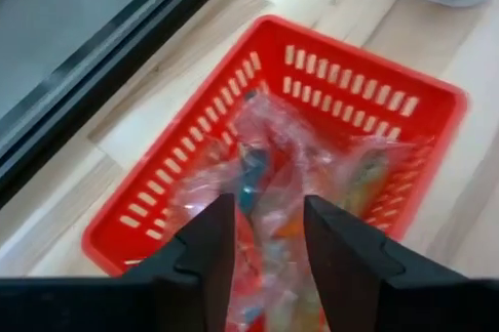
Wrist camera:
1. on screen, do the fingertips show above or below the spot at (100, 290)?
above
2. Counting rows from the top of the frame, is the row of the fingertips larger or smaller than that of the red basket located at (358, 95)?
larger
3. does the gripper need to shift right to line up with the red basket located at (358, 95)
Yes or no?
yes
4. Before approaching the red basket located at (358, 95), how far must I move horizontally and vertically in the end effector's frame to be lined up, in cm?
right: 5.2 centimeters, up: 2.3 centimeters
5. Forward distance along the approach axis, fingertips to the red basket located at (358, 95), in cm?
7.9 centimeters
